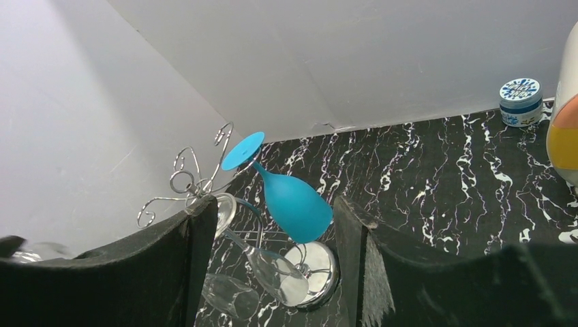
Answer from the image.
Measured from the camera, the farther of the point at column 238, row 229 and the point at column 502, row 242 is the point at column 238, row 229.
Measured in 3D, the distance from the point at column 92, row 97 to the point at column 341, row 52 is 63 cm.
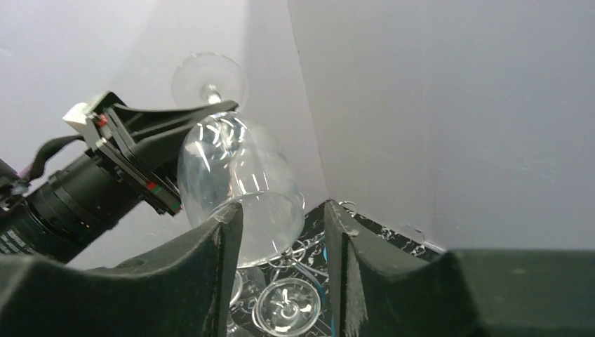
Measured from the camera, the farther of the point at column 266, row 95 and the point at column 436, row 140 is the point at column 266, row 95.
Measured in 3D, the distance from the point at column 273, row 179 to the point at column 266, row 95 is 72 cm.
